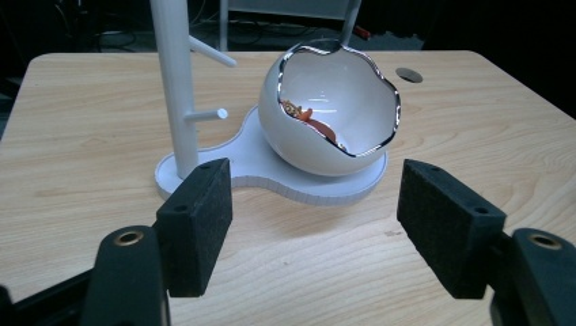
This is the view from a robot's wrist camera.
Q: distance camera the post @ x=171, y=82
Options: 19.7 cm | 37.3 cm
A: 19.7 cm
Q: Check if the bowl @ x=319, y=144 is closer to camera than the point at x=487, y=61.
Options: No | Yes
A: Yes
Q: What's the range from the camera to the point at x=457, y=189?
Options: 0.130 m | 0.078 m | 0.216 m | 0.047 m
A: 0.078 m
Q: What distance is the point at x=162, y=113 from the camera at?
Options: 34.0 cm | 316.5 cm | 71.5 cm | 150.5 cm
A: 34.0 cm
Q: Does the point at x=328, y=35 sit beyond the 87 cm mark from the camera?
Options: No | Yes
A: Yes
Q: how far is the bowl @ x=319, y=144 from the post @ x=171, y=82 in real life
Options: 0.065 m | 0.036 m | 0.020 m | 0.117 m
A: 0.117 m
